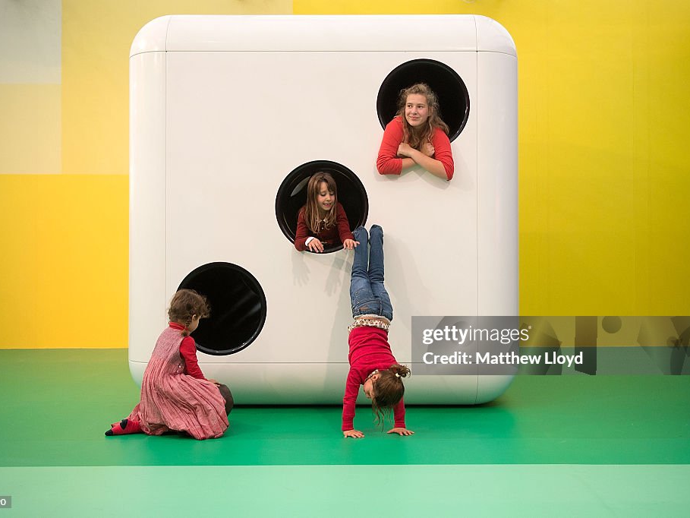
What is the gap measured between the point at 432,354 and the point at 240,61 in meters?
2.01

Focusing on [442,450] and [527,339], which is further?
[527,339]

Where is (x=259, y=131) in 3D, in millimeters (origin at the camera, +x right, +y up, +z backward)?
(-495, 737, -4205)

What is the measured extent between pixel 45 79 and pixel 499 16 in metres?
4.36

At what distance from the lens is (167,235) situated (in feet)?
13.7

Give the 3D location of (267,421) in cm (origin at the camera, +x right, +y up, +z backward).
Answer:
(-42, -88, -398)

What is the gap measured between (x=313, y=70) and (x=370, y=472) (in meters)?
2.33

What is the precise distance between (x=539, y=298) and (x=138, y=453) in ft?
15.1

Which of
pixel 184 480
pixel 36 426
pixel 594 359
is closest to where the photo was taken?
pixel 184 480

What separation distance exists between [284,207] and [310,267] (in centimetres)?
49

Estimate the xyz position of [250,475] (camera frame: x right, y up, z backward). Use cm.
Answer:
(-38, -87, -292)

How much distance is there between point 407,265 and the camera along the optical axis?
4.19 meters

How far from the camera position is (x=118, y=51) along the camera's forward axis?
6937 mm

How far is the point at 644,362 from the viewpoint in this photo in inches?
241

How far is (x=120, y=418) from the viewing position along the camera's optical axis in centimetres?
400

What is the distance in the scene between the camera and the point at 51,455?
128 inches

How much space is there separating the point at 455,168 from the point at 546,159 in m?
3.03

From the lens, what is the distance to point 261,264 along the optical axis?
4186 millimetres

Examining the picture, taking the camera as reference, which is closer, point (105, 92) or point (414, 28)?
point (414, 28)

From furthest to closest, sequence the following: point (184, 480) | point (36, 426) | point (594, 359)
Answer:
point (594, 359)
point (36, 426)
point (184, 480)

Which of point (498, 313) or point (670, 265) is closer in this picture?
point (498, 313)

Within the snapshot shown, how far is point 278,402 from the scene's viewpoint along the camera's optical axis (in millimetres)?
4280

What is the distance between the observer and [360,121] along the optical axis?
421 cm
